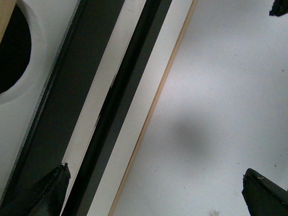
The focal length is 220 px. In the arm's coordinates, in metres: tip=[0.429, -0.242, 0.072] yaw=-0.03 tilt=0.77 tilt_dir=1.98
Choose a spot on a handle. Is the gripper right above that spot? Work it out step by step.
Handle: pixel (122, 101)
Spot straight below the gripper: (191, 160)
Error right in the image ≈ -0.015 m
Error up in the image ≈ 0.032 m
Image right, in the arm's axes = (cos(yaw), sin(yaw)) = (cos(-0.03), sin(-0.03)) = (1.000, -0.030)
Image up, in the arm's axes = (-sin(yaw), cos(yaw)) = (0.030, 1.000)
Move = error right * image right + error up * image up = -0.015 * (1.000, -0.030) + 0.032 * (0.030, 1.000) = (-0.014, 0.032) m
Goal = tip + move = (0.429, -0.242) + (-0.014, 0.032) = (0.415, -0.210) m
Length of the move = sqrt((-0.014)^2 + 0.032^2) = 0.035 m
Lined up (within 0.02 m)? 0.035 >= 0.02, so no
